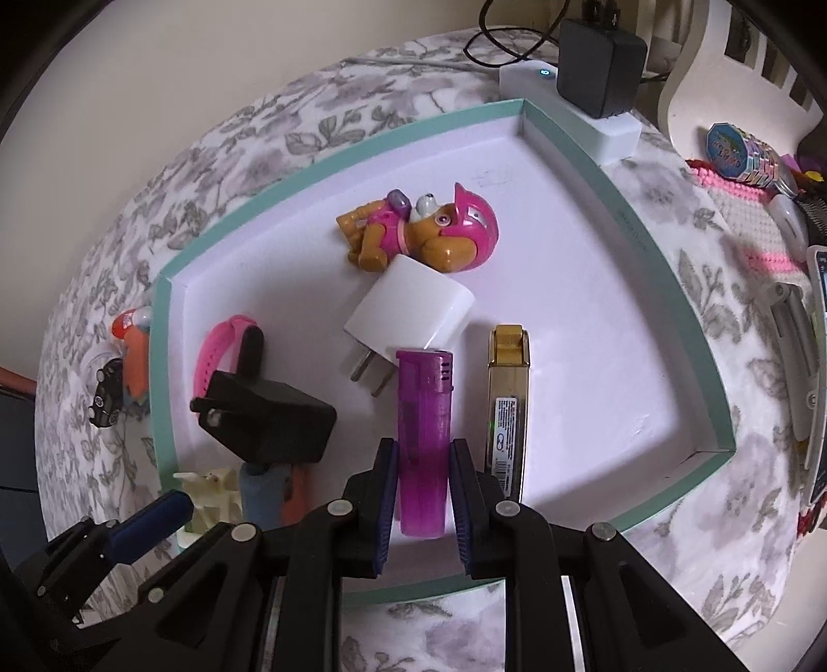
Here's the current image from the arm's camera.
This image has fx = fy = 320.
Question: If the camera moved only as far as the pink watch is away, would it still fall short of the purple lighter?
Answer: no

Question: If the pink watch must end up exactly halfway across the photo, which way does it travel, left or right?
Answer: right

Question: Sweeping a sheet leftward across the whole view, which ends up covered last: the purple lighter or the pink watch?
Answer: the pink watch

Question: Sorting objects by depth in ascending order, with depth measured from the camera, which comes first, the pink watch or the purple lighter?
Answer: the purple lighter

